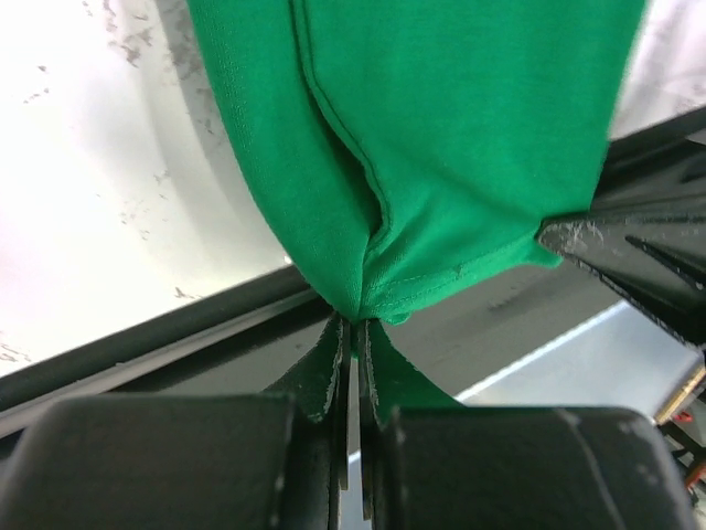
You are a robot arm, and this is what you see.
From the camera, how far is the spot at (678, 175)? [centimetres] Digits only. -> 26
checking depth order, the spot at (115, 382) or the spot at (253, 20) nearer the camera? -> spot at (253, 20)
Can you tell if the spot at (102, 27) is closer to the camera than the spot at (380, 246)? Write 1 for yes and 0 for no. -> 1
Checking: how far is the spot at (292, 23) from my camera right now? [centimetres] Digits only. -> 11
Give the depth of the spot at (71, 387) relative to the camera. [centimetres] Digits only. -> 14
